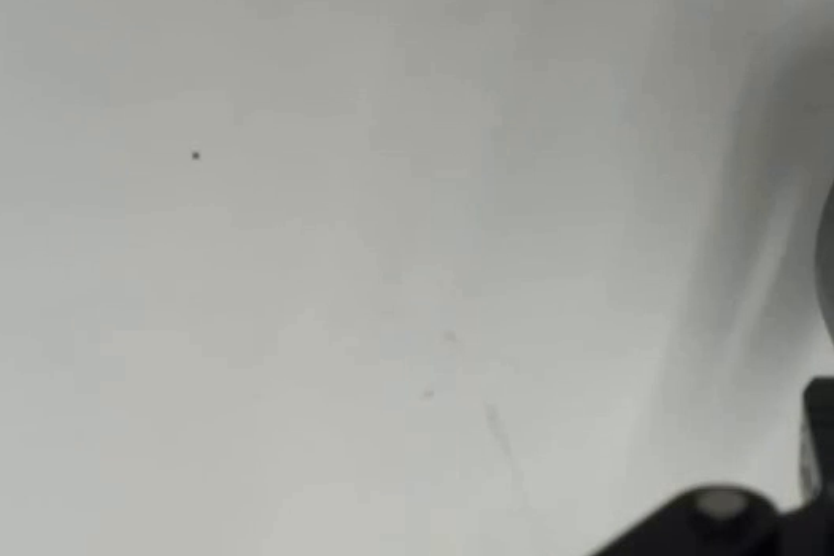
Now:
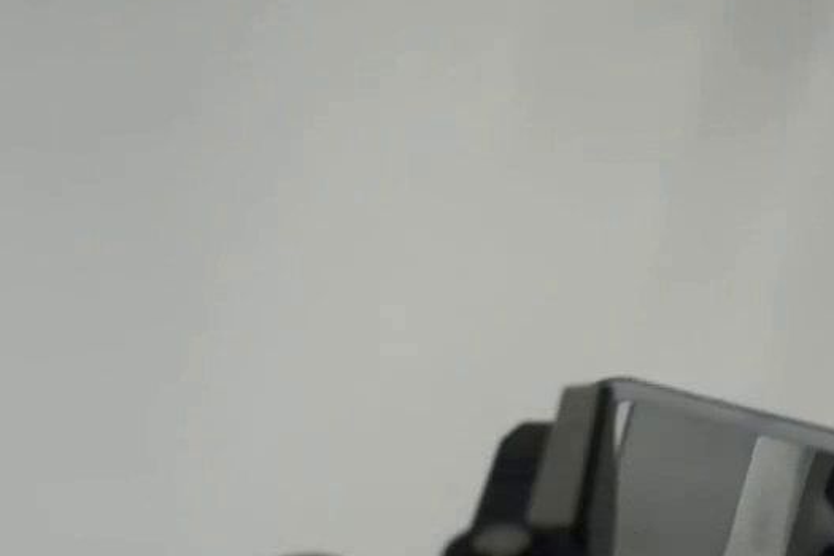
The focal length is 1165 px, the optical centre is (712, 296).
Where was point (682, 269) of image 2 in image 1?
[247, 547]
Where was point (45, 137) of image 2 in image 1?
out of view
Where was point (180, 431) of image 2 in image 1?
out of view
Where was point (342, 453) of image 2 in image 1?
out of view
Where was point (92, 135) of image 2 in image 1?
out of view
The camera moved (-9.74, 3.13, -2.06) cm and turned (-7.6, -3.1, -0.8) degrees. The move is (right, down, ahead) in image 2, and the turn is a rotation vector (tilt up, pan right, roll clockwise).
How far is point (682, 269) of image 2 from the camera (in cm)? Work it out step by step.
In image 1: (247, 547)
Lens distortion: small
Without the rotation = (247, 547) rotated by (7.6, 3.1, 0.8) degrees = (324, 380)
Shift in x = 324 - 682 = -358 px
Pixels from centre = 324 - 712 = -388 px
Depth = (focal length × move right - pixels from centre × move ahead) / shift = (1165 × (-9.74) - (-388) × (-2.06)) / (-358) = (-11347.1 - 799.28) / (-358) = -12146.38 / (-358) = 33.9 cm
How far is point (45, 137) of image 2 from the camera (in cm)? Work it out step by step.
In image 1: out of view, so can't triangulate
Estimated depth ≈ 32.4 cm
